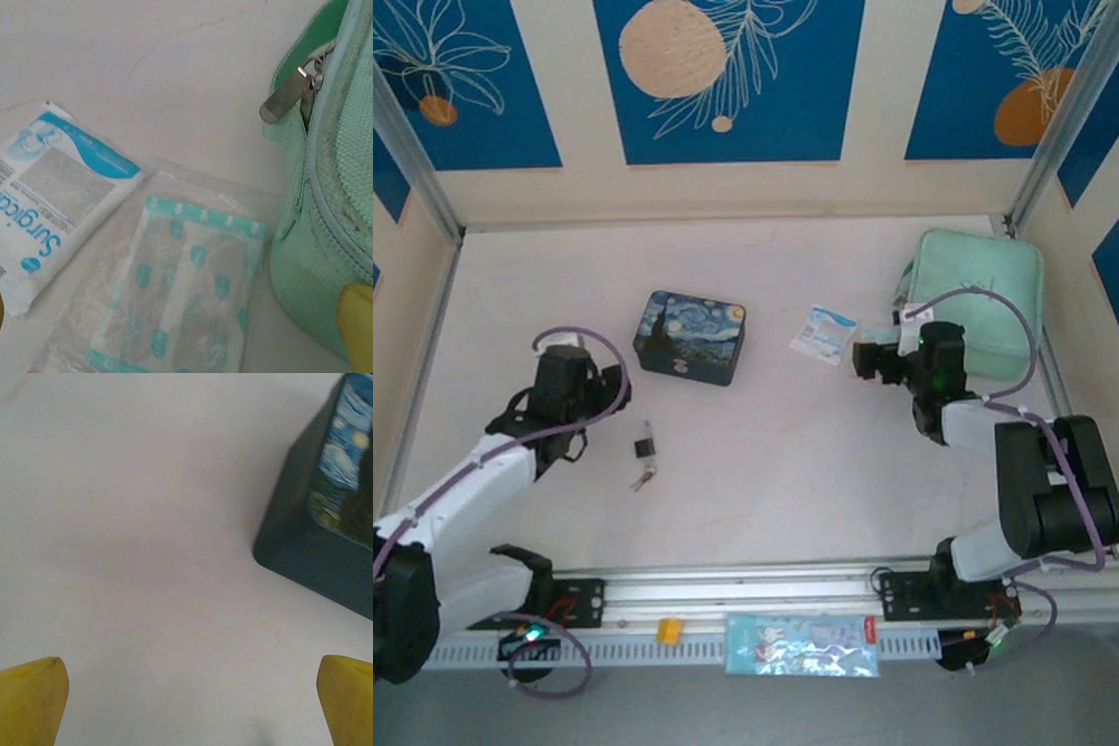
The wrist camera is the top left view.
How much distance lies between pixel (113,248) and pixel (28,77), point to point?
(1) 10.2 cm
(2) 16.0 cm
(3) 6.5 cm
(2) 16.0 cm
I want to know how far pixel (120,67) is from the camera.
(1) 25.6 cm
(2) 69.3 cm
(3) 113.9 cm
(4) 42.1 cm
(1) 25.6 cm
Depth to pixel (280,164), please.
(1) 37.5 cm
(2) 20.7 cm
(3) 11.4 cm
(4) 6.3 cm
(2) 20.7 cm
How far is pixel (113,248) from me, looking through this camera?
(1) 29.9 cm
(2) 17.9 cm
(2) 17.9 cm
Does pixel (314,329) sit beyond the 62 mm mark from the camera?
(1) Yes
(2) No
(1) Yes
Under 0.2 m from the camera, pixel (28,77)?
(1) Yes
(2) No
(2) No
